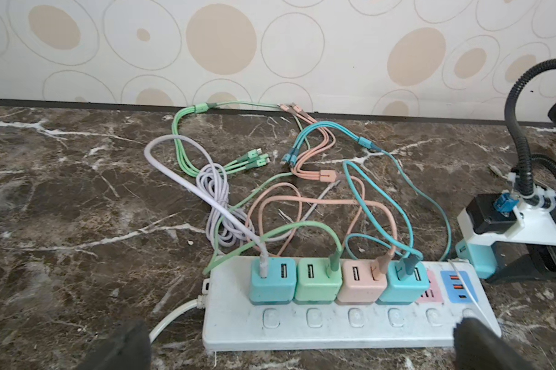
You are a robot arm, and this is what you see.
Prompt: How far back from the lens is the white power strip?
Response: roughly 280 mm

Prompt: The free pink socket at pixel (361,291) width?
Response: roughly 40 mm

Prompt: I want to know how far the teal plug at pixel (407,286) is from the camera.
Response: roughly 284 mm

